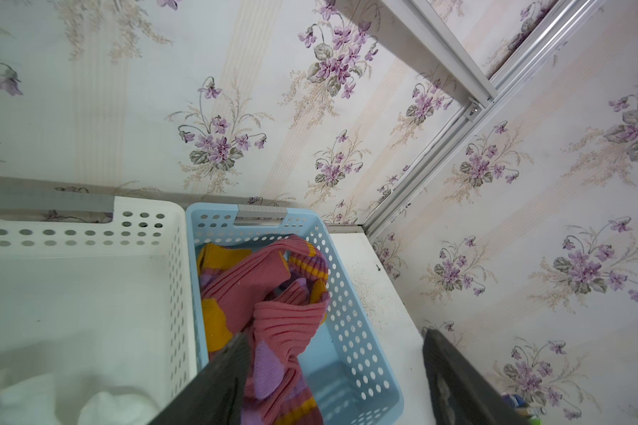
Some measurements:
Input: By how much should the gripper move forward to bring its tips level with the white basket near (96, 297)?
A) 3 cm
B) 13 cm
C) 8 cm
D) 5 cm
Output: B) 13 cm
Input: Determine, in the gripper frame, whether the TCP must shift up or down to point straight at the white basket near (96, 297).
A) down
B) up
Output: A) down
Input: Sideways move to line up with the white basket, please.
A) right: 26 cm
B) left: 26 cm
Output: B) left: 26 cm
